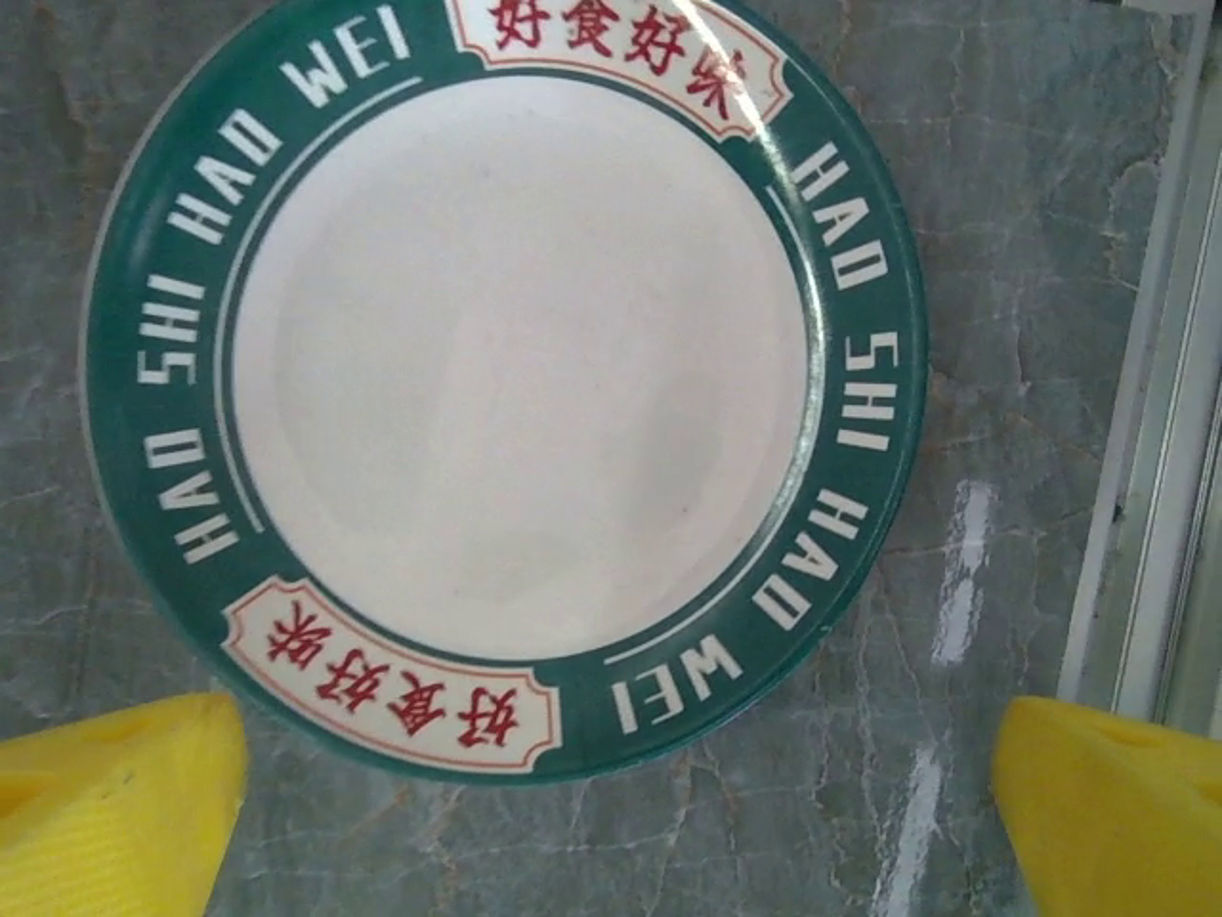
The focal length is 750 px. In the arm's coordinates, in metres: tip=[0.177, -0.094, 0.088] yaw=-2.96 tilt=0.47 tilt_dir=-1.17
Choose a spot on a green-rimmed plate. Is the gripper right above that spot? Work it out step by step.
Green-rimmed plate: at (501, 373)
Where the gripper would land: (655, 613)
Gap right in the image ≈ -0.036 m
Gap up in the image ≈ 0.053 m
Image right, in the arm's axes = (cos(yaw), sin(yaw)) = (cos(-2.96), sin(-2.96)) = (-0.984, -0.181)
Image up, in the arm's axes = (-sin(yaw), cos(yaw)) = (0.181, -0.984)
Move = gap right × image right + gap up × image up = -0.036 × (-0.984, -0.181) + 0.053 × (0.181, -0.984) = (0.045, -0.046) m
New position = tip + move = (0.177, -0.094) + (0.045, -0.046) = (0.222, -0.140) m
Distance to move = √(0.045² + (-0.046)²) = 0.064 m
Lined up (within 0.02 m)? 0.064 ≥ 0.02, so no
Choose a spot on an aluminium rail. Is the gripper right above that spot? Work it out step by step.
Aluminium rail: at (1146, 383)
Where the gripper would land: (655, 613)
Gap right in the image ≈ 0.111 m
Gap up in the image ≈ 0.051 m
Image right, in the arm's axes = (cos(yaw), sin(yaw)) = (cos(-2.96), sin(-2.96)) = (-0.984, -0.181)
Image up, in the arm's axes = (-sin(yaw), cos(yaw)) = (0.181, -0.984)
Move = gap right × image right + gap up × image up = 0.111 × (-0.984, -0.181) + 0.051 × (0.181, -0.984) = (-0.100, -0.070) m
New position = tip + move = (0.177, -0.094) + (-0.100, -0.070) = (0.077, -0.164) m
Distance to move = √((-0.100)² + (-0.070)²) = 0.122 m
Lined up (within 0.02 m)? 0.122 ≥ 0.02, so no
